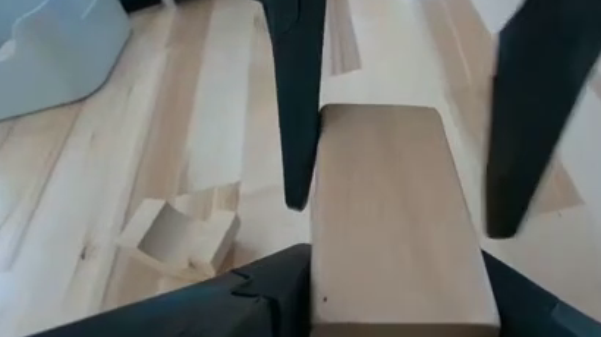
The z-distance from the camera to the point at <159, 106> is 39 centimetres.
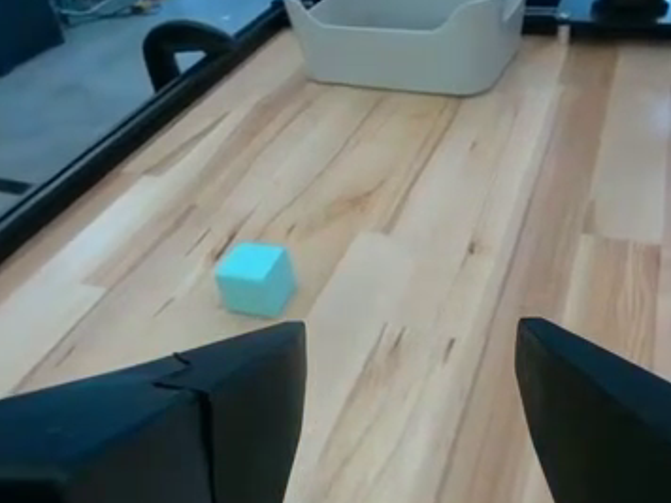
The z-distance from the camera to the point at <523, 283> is 34 centimetres.
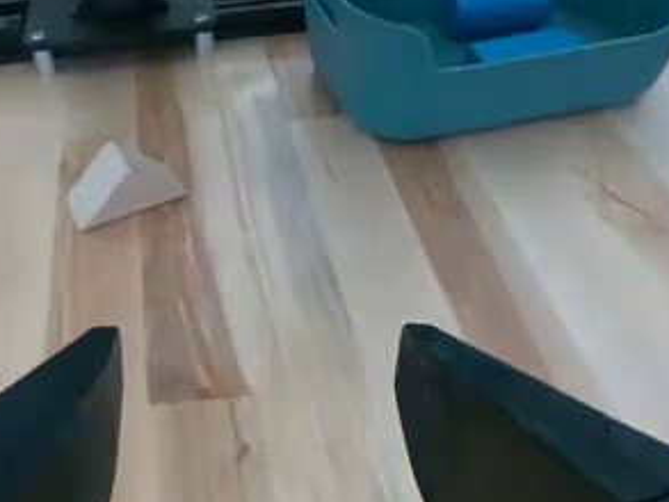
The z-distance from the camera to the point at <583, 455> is 7 centimetres.
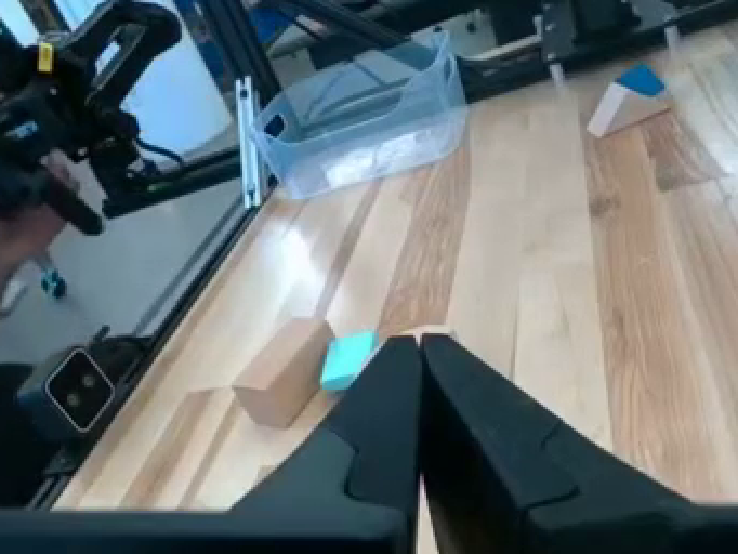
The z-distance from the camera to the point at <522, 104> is 65 centimetres.
